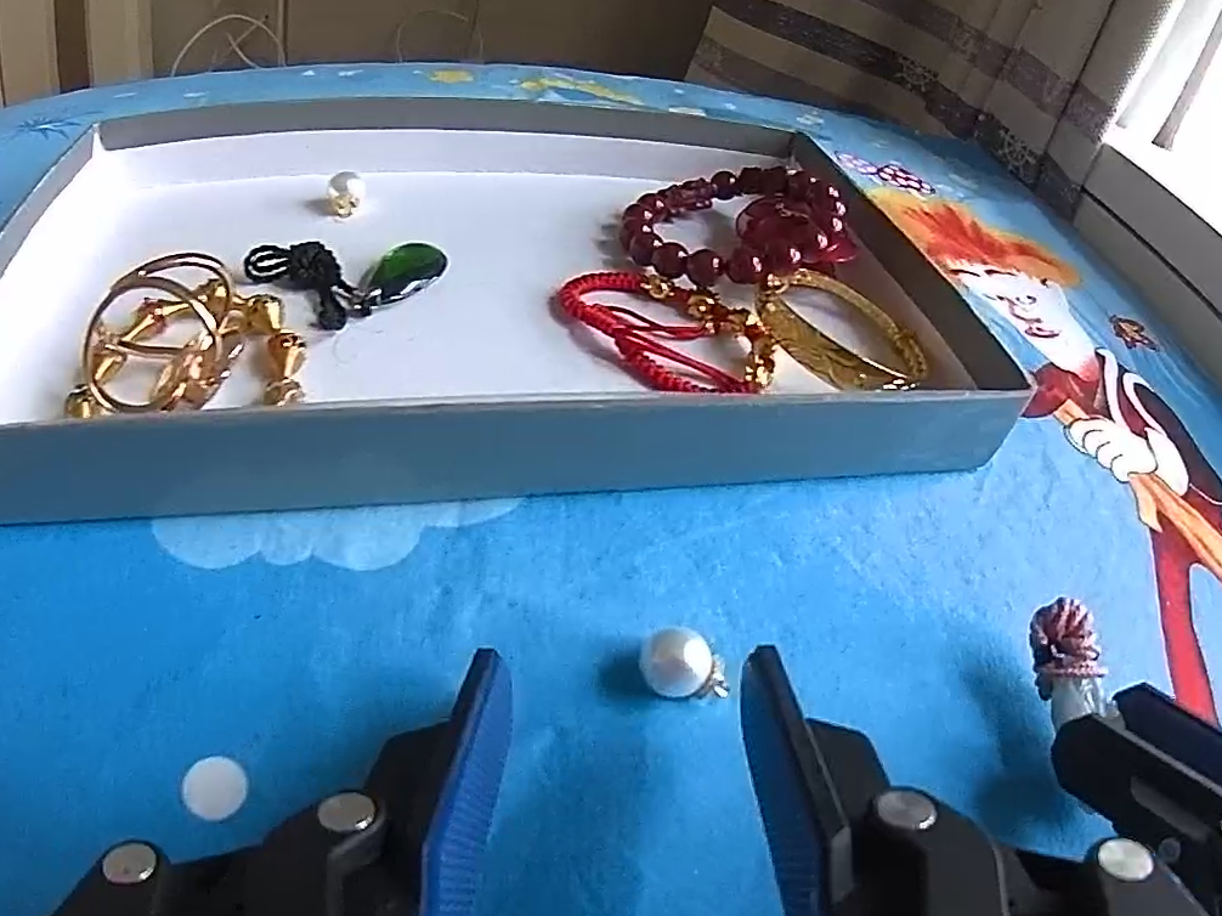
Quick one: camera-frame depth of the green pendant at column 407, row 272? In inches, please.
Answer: 8.2 in.
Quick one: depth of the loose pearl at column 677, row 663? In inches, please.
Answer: 5.5 in.
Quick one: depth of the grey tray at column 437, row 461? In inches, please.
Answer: 6.0 in.
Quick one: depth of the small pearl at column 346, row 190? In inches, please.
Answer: 9.0 in.
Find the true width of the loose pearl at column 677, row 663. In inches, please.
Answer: 0.6 in.
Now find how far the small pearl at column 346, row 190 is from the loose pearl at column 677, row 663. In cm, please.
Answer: 19.2 cm.
